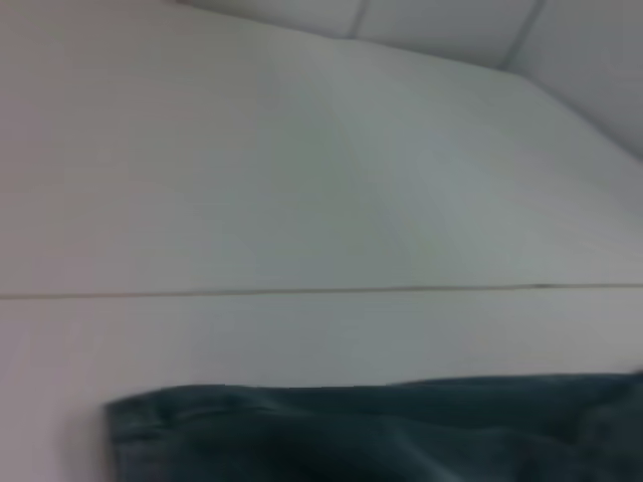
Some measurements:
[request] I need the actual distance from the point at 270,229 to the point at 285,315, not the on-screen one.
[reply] 0.091 m.
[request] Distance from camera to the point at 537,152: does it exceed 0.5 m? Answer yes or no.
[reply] Yes.
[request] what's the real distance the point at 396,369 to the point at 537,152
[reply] 0.518 m.
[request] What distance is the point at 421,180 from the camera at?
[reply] 0.603 m.
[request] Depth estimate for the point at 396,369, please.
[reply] 0.368 m.
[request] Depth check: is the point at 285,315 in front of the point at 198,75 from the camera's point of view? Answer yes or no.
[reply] Yes.
